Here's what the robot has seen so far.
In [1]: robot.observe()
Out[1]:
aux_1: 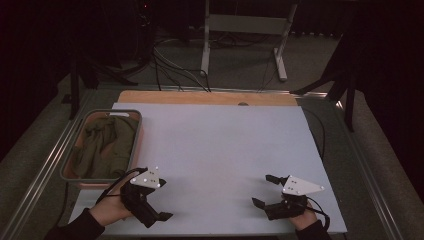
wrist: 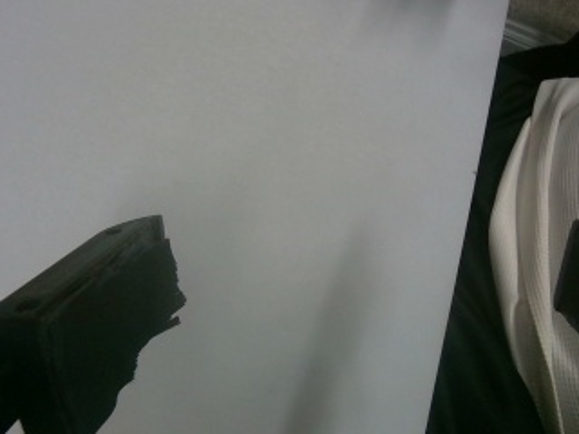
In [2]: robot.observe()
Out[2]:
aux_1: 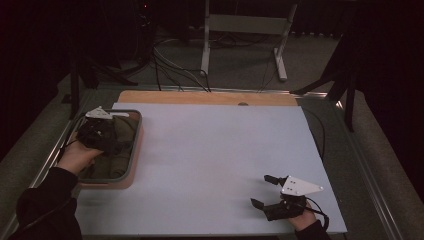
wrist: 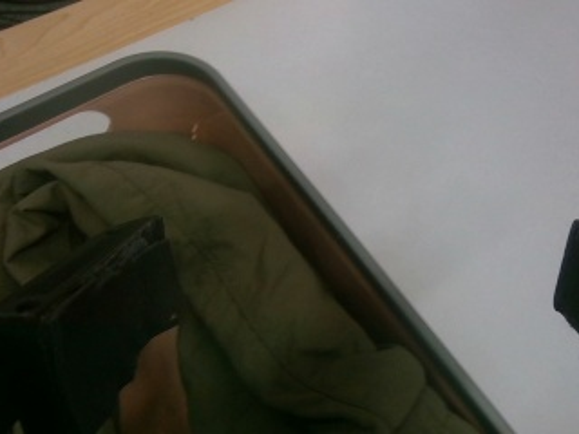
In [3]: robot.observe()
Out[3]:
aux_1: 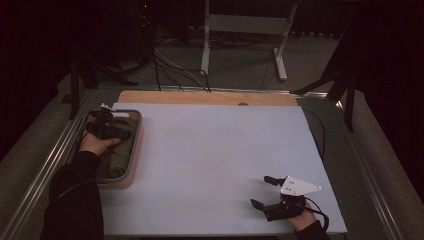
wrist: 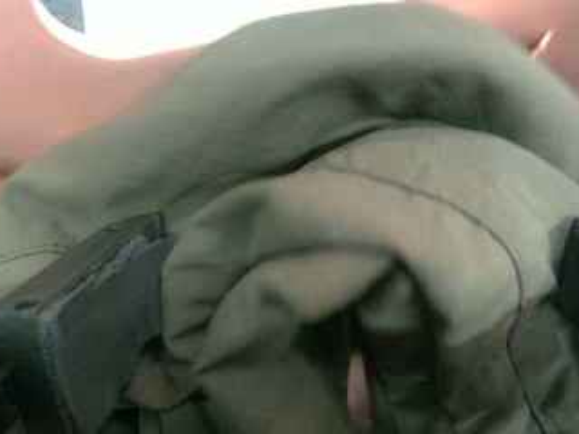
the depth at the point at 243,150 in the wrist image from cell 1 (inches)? Close to 8.7 inches.
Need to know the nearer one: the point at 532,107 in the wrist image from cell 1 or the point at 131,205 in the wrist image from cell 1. It looks like the point at 131,205 in the wrist image from cell 1 is nearer.
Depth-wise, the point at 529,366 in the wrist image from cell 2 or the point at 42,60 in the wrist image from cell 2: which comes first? The point at 529,366 in the wrist image from cell 2, by the look of it.
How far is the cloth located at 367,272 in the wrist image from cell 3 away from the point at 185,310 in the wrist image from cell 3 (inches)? 1.7 inches
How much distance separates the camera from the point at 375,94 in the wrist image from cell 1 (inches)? Close to 9.6 inches.
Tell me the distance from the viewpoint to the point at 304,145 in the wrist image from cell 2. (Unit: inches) It's about 11.0 inches away.
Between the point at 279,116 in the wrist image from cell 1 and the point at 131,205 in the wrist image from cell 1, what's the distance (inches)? approx 3.7 inches
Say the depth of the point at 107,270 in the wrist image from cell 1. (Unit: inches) Close to 2.8 inches.
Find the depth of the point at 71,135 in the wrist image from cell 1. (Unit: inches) Roughly 8.6 inches.
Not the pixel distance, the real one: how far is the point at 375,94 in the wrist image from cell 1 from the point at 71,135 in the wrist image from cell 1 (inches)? 6.9 inches
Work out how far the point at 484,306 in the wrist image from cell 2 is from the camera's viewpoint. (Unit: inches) I'd estimate 9.0 inches.
